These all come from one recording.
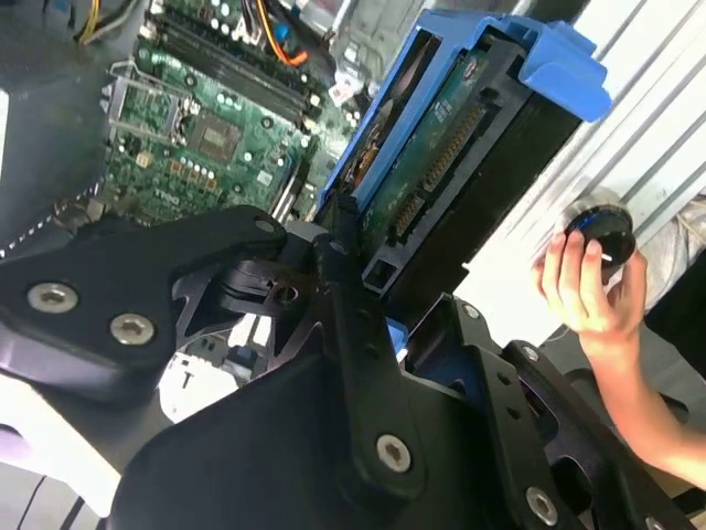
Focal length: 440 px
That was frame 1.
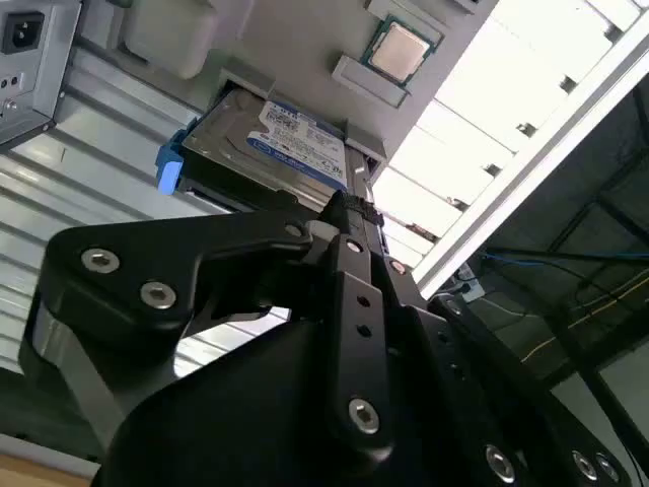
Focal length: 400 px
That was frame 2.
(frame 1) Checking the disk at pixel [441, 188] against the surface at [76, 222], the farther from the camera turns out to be the surface at [76, 222].
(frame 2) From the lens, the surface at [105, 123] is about 322mm away.
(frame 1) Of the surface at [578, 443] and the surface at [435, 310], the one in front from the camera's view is the surface at [578, 443].
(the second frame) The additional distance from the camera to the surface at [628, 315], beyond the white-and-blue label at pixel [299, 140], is 1208mm.
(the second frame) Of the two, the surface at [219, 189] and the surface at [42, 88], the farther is the surface at [42, 88].
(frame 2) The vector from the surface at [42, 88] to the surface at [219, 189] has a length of 217mm.
